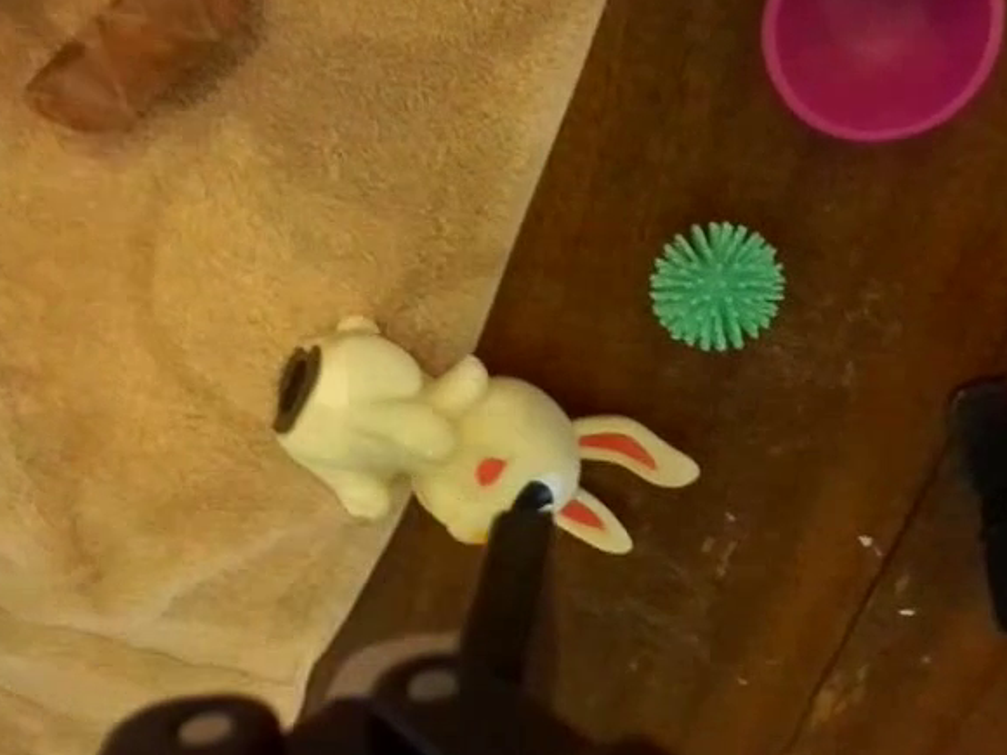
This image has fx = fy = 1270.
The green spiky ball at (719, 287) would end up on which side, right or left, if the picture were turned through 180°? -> left
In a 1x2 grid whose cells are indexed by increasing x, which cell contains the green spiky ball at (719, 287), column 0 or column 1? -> column 1
